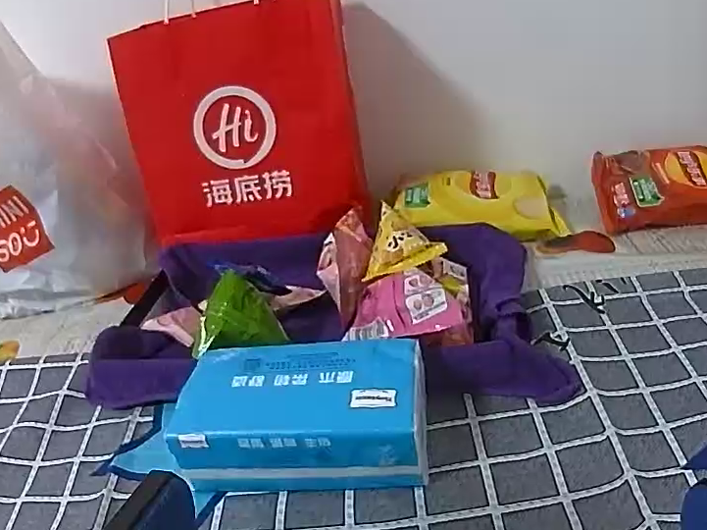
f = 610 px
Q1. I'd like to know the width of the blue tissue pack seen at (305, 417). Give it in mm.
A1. 92 millimetres.

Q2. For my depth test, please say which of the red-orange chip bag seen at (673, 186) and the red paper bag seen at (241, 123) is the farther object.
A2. The red-orange chip bag.

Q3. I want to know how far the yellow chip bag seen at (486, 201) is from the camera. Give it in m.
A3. 0.617 metres.

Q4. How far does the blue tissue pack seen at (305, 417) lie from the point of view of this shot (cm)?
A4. 33.4 centimetres.

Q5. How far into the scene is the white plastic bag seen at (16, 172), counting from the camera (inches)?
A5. 19.0 inches.

